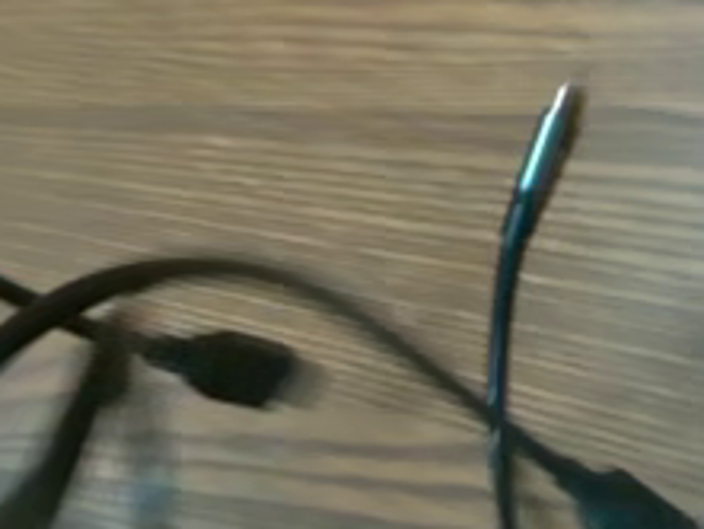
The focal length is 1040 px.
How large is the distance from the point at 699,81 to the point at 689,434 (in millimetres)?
85

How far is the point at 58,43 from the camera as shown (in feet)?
1.38

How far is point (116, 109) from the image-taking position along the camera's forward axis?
1.295 ft

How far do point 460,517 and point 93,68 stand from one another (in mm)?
229

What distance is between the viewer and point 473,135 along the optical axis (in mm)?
295

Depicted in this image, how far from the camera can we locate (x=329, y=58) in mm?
329

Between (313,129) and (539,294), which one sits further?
(313,129)

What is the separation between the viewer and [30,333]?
0.43 m

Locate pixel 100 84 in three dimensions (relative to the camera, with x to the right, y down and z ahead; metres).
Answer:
(-0.100, -0.071, 0.403)

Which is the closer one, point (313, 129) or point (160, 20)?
point (313, 129)

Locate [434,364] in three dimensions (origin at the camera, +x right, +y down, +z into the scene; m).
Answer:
(0.023, 0.029, 0.300)

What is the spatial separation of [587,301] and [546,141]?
4.4 centimetres

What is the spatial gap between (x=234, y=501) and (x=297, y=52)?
0.495 ft

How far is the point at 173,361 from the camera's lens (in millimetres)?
369

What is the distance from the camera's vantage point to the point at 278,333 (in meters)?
0.34

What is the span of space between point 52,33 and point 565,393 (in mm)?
269

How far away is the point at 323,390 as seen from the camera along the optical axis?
0.33 m

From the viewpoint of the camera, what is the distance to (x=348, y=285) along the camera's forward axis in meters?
0.32

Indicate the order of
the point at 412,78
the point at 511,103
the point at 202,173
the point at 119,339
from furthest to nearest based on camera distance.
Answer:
the point at 119,339, the point at 202,173, the point at 412,78, the point at 511,103

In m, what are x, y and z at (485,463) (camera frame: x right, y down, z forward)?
(0.036, 0.055, 0.289)

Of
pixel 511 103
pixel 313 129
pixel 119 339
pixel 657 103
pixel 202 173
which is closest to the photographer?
pixel 657 103

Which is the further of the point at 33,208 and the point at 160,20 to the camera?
the point at 33,208
